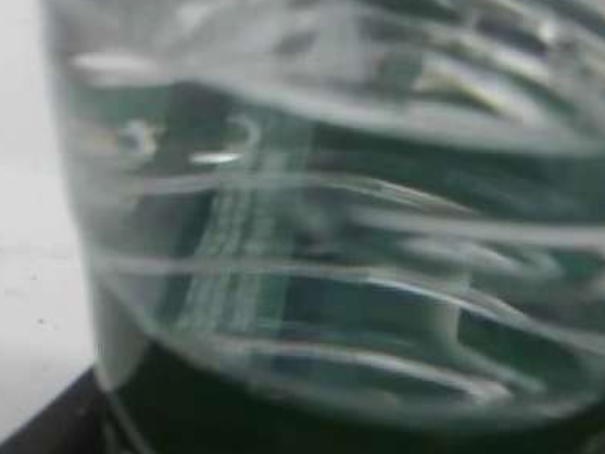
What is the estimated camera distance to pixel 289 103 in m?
0.243

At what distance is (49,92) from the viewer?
254 mm

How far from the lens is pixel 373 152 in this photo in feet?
0.753

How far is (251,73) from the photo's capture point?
0.258m

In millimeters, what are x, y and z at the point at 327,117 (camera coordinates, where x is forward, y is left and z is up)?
(239, -8, 34)

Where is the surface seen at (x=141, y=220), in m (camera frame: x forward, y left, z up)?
(0.202, 0.042, 0.002)

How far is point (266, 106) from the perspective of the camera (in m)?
0.242

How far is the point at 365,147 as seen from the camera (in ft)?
0.758

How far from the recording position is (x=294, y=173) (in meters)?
0.218

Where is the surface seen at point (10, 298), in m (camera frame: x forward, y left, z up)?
(0.182, 0.067, -0.016)

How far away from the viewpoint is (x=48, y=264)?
191 millimetres

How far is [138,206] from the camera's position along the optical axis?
8.14 inches

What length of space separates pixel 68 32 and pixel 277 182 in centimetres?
11.5
